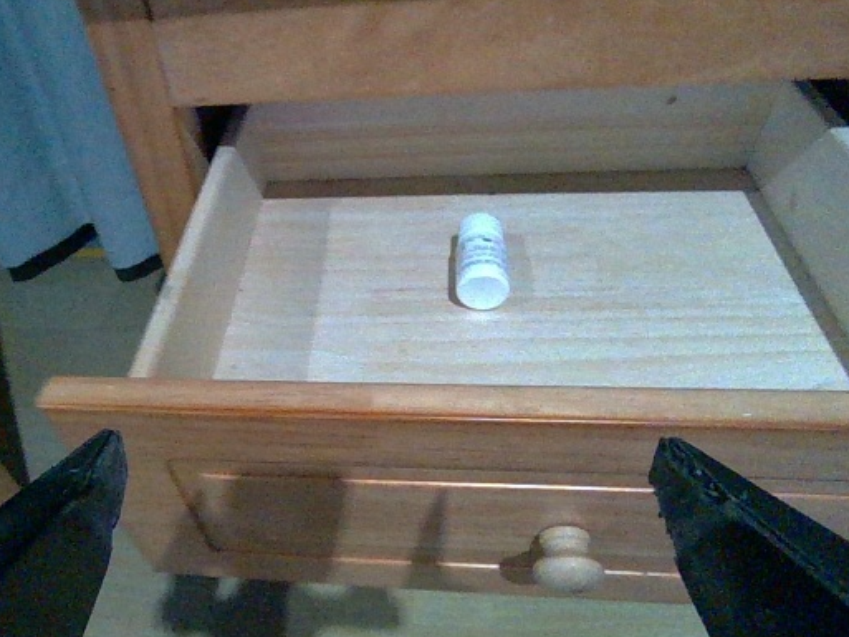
<question>How wide should I open the fingers to get around the knob?</question>
<answer>Something like 2.0 cm.</answer>
<question>How far apart are the drawer at [330, 422] and the knob at [565, 568] in real space, point to point?</question>
<answer>approx 10.6 cm</answer>
